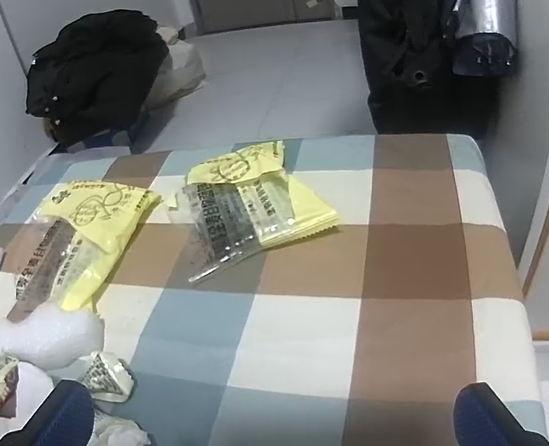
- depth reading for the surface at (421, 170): 308 millimeters
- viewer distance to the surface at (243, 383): 206 millimeters
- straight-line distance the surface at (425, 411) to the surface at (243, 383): 90 millimeters
